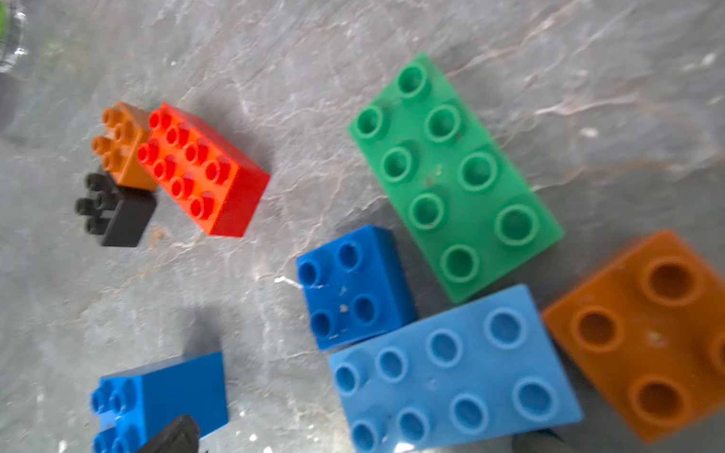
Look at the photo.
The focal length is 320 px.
Prompt: What's the distance from my viewpoint to point 47,142? Round it.
Response: 10 in

Prompt: Estimate the camera's range to point 239,371. Round it.
Response: 6 in

Prompt: Point 153,354 — depth? Round it.
Response: 7 in

Prompt: How much distance separates the camera from point 199,401? Round it.
Response: 5 in

Prompt: From this vantage point, how far off is point 83,115? Round it.
Response: 9 in

Prompt: Distance of point 456,63 from the lens? Round it.
Response: 4 in

Prompt: How far apart are point 153,354 and point 239,371 in real space, point to point? Round it.
Response: 3 in

Prompt: Estimate the distance from the camera to point 100,323. Round it.
Response: 8 in

